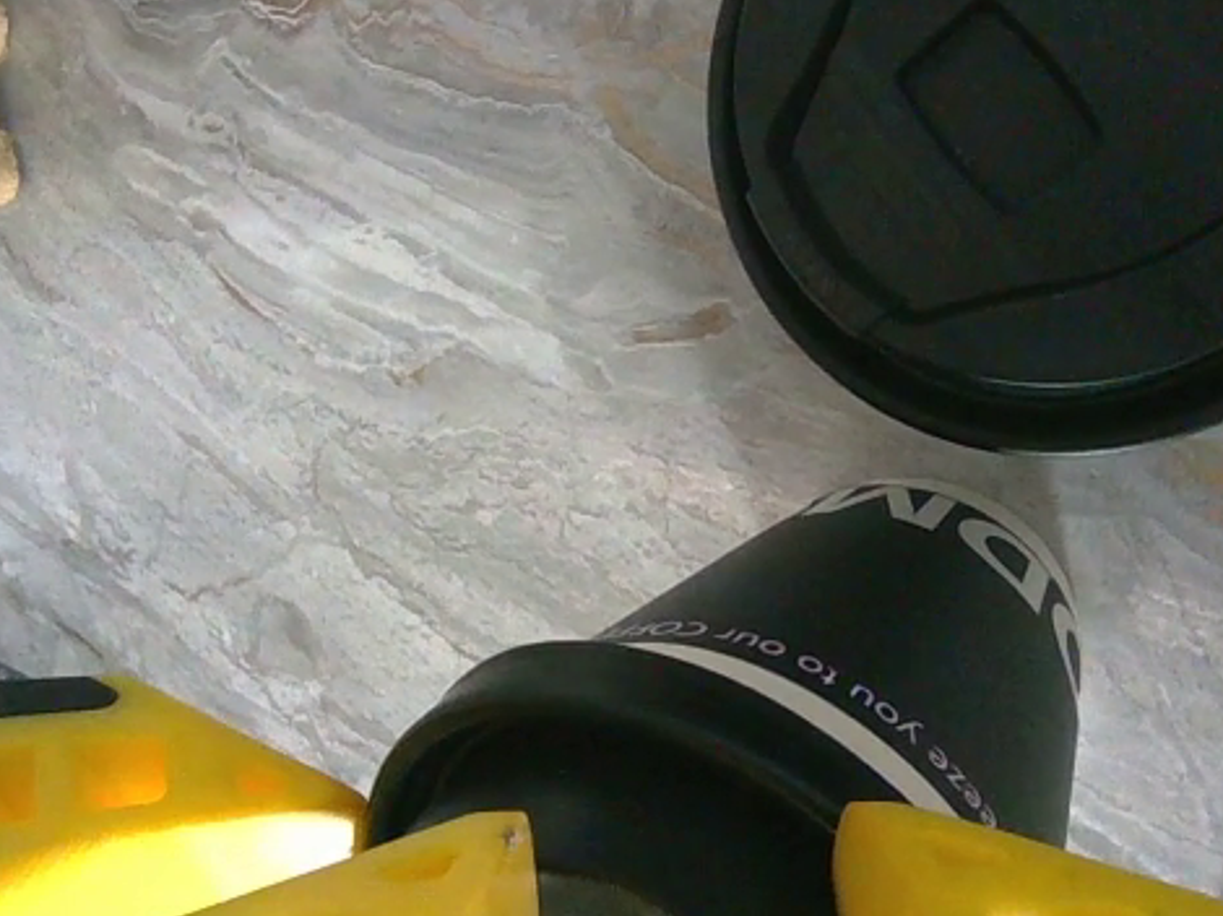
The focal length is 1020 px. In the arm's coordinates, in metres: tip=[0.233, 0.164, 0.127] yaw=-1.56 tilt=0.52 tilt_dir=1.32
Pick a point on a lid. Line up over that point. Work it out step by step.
Lid: pixel (1091, 131)
Spot straight below the gripper: (708, 843)
Error right in the image ≈ 0.021 m
Error up in the image ≈ 0.063 m
Image right, in the arm's axes = (cos(yaw), sin(yaw)) = (cos(-1.56), sin(-1.56)) = (0.011, -1.000)
Image up, in the arm's axes = (-sin(yaw), cos(yaw)) = (1.000, 0.011)
Move = error right × image right + error up × image up = 0.021 × (0.011, -1.000) + 0.063 × (1.000, 0.011) = (0.063, -0.020) m
Target = tip + move = (0.233, 0.164) + (0.063, -0.020) = (0.296, 0.144) m
Length of the move = √(0.063² + (-0.020)²) = 0.066 m
Lined up before the move (within 0.02 m)? 0.066 ≥ 0.02, so no
